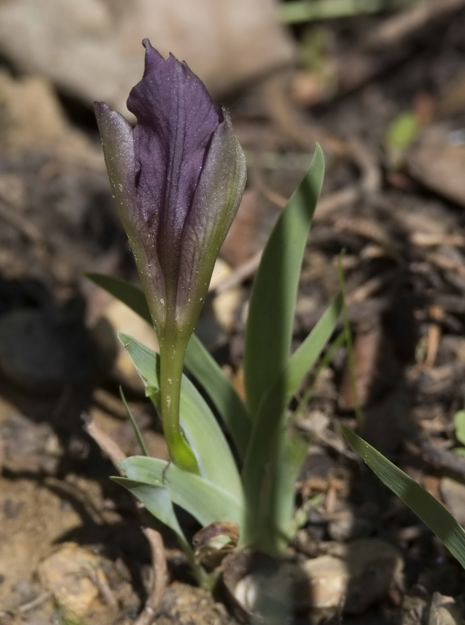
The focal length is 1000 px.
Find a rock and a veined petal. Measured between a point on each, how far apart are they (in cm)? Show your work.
Rock: at (352, 576), depth ≈ 19.2 cm
Veined petal: at (169, 152), depth ≈ 15.2 cm
Difference across the image ≈ 8.2 cm
Depth difference = 19.2 - 15.2 = 4.0 cm
Straight-line distance = √(difference across the image² + depth difference²) = √(8.2² + 4.0²) = 9.1 cm
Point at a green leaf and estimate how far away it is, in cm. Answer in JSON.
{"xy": [280, 289], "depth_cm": 18.4}
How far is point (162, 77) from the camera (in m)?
0.147
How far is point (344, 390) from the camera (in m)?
0.235
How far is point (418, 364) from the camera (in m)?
0.239
